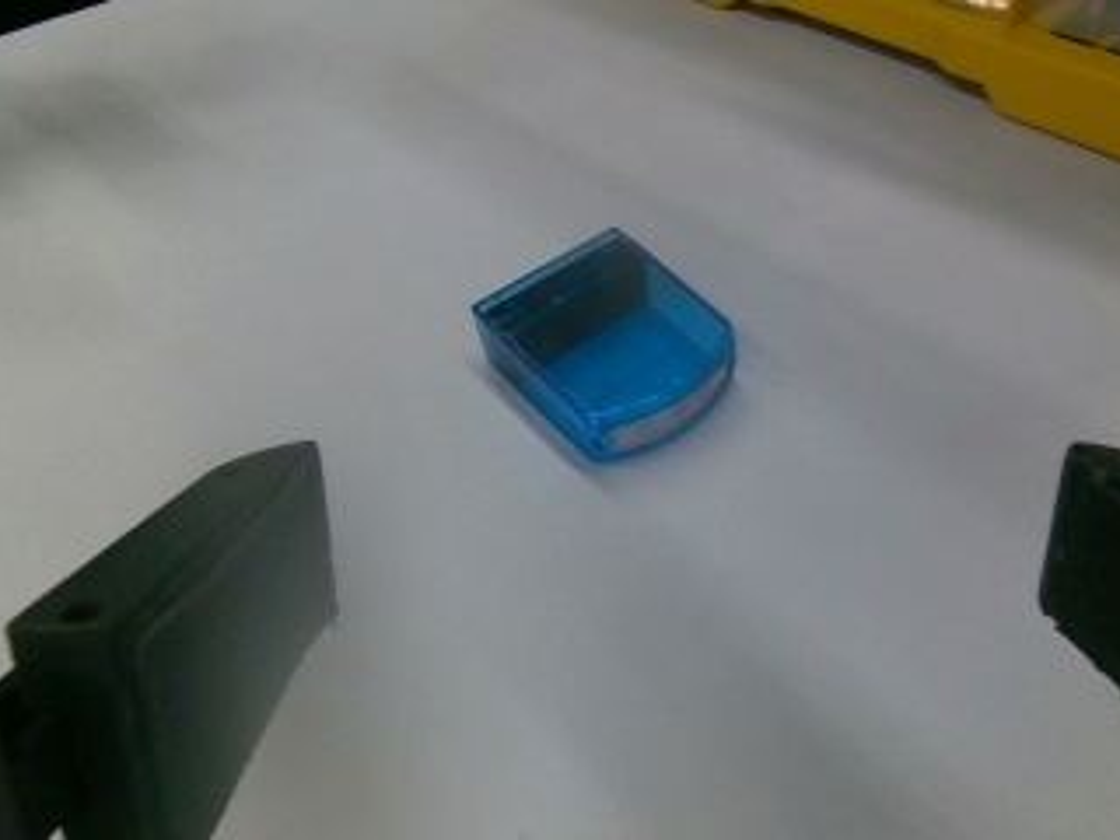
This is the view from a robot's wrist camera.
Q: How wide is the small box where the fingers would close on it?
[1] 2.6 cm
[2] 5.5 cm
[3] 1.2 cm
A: [2]
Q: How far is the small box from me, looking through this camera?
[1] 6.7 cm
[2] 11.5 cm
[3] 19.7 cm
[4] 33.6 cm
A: [3]
